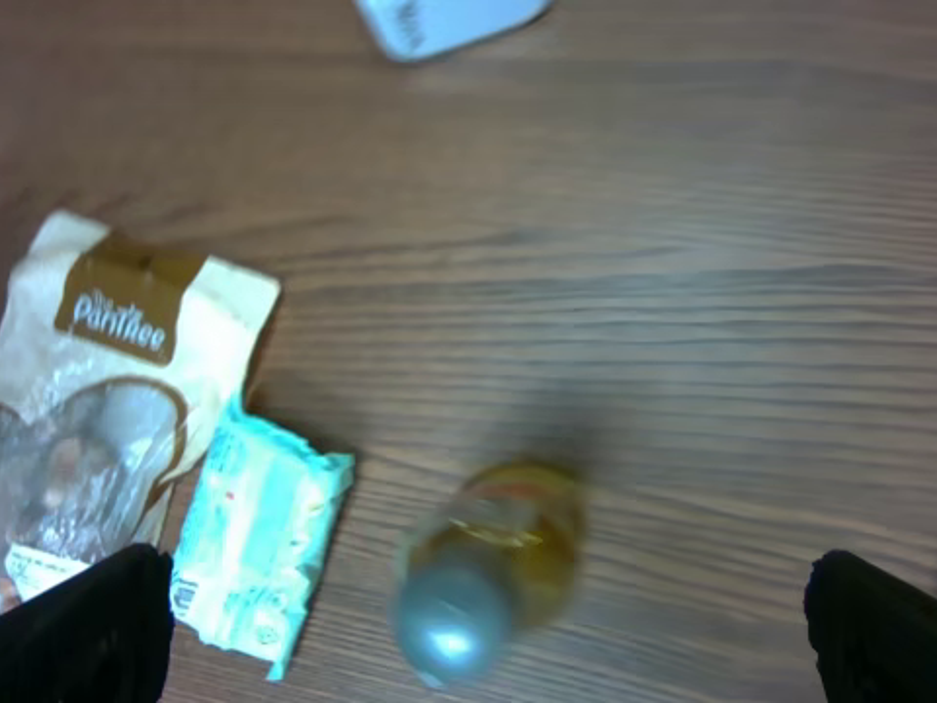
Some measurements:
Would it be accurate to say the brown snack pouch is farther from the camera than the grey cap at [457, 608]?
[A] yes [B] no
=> A
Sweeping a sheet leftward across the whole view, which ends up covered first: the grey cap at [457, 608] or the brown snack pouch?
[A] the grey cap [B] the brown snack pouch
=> A
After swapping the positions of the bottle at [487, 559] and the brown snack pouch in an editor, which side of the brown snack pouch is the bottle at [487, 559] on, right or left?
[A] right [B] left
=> B
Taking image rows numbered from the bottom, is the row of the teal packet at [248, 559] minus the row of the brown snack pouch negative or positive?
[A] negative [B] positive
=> A
